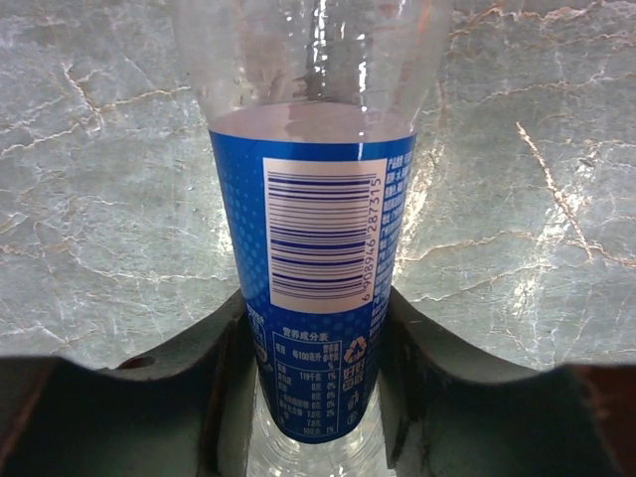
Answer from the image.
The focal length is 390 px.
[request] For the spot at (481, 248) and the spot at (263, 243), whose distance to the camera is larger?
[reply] spot at (481, 248)
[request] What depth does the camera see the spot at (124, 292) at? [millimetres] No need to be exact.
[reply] 160
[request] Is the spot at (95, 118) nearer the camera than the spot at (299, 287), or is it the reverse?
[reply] spot at (299, 287)
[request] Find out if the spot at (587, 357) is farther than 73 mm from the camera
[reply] yes
